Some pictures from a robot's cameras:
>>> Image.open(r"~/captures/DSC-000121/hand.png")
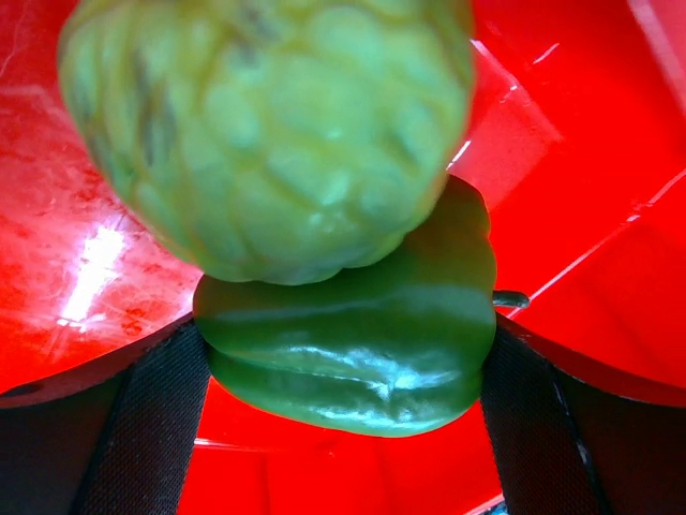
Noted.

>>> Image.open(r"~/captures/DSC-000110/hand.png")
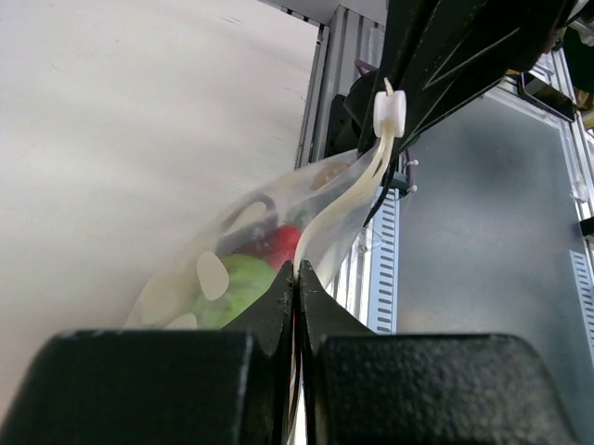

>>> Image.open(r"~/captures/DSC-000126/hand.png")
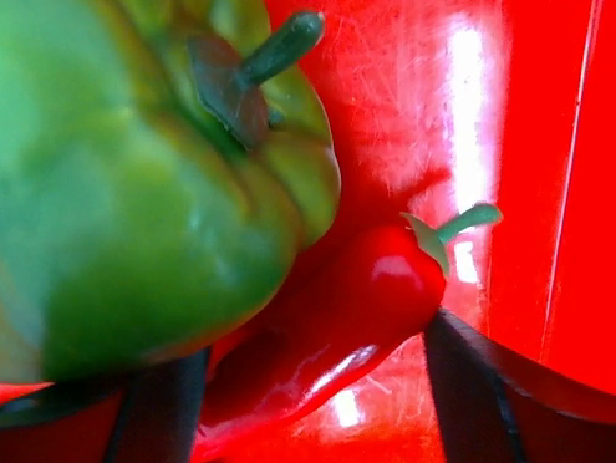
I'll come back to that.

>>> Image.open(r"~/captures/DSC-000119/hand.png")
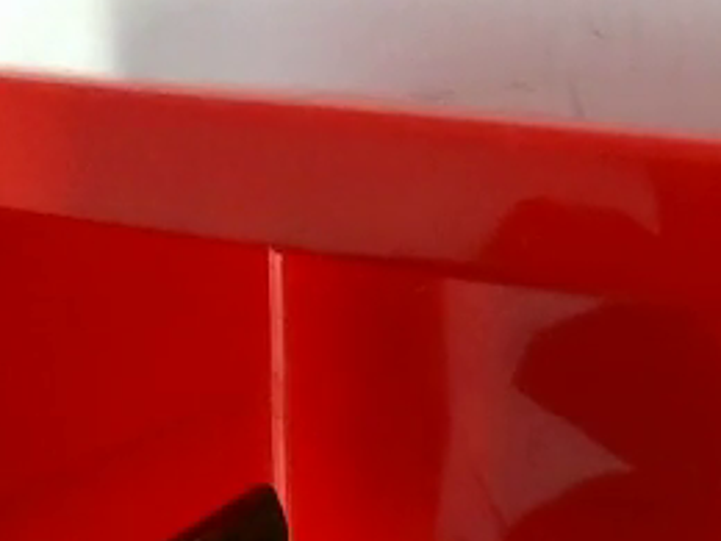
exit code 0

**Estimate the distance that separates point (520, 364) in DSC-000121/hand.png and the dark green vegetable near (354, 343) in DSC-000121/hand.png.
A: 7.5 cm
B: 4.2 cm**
B: 4.2 cm

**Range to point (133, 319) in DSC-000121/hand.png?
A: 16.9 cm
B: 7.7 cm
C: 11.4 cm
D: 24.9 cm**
A: 16.9 cm

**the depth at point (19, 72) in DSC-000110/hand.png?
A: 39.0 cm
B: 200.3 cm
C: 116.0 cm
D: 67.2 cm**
A: 39.0 cm

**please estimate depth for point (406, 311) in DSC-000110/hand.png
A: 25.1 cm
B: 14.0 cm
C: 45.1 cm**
C: 45.1 cm

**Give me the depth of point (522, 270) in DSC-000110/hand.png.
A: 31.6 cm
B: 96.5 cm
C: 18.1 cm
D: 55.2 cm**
D: 55.2 cm

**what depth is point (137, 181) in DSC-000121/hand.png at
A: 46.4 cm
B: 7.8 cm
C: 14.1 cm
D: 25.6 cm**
B: 7.8 cm

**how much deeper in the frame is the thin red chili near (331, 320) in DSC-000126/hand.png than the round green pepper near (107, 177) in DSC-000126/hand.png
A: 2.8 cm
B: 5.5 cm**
B: 5.5 cm

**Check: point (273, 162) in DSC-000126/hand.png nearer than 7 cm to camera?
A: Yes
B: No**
B: No

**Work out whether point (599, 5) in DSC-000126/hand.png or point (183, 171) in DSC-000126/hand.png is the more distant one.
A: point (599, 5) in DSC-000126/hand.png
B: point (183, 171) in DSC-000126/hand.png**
A: point (599, 5) in DSC-000126/hand.png

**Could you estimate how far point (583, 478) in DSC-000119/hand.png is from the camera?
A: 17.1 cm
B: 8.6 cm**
A: 17.1 cm

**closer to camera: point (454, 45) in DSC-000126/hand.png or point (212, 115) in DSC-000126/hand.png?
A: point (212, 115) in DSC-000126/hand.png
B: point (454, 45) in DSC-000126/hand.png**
A: point (212, 115) in DSC-000126/hand.png

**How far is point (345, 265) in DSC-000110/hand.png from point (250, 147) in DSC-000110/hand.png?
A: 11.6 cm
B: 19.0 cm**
B: 19.0 cm

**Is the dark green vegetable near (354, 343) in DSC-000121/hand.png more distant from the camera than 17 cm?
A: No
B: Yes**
A: No

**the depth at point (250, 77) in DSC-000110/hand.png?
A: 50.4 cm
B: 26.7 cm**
A: 50.4 cm

